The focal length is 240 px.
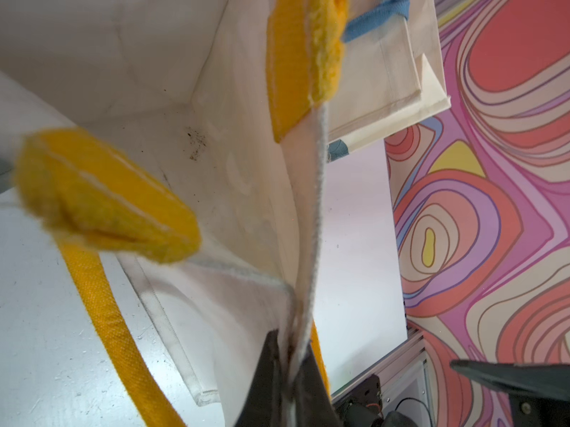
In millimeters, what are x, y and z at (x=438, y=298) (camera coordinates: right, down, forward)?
(386, 200, 605)

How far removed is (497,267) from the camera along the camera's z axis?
1.662 ft

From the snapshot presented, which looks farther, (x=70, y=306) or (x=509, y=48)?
(x=509, y=48)

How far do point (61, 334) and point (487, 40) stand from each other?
0.839 m

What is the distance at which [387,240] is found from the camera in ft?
1.943

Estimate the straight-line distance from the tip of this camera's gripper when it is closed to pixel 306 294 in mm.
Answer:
30

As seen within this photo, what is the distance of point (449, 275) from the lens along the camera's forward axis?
0.580 metres

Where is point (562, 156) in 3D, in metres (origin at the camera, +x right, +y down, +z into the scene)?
(0.489, -0.095, 0.421)

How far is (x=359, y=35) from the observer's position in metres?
0.253

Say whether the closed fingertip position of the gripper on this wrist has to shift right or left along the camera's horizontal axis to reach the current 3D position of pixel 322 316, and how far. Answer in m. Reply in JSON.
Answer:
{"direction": "right", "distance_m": 0.072}

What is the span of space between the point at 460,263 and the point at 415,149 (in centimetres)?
28.4

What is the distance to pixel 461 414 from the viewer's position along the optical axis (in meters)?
0.588

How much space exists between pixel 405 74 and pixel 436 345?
2.122 ft

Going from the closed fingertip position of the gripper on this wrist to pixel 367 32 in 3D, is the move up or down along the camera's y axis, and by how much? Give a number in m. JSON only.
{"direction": "up", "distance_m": 0.228}

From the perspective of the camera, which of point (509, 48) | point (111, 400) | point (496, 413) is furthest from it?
point (496, 413)

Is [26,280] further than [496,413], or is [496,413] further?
[496,413]

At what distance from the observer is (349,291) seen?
1.642 ft

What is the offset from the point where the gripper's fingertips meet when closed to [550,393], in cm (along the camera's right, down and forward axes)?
(17.5, 6.2, 6.3)

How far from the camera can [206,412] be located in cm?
32.5

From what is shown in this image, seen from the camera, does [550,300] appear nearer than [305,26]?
No

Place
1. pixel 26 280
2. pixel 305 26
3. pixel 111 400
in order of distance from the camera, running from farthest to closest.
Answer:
pixel 111 400
pixel 26 280
pixel 305 26

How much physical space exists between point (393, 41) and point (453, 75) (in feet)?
1.443

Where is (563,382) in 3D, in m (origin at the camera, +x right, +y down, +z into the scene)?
(0.178, 0.101, 0.155)

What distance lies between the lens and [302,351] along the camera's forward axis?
0.240 feet

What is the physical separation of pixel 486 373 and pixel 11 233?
16.63 inches

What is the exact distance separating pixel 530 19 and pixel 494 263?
1.460 feet

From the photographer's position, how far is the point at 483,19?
49.9 cm
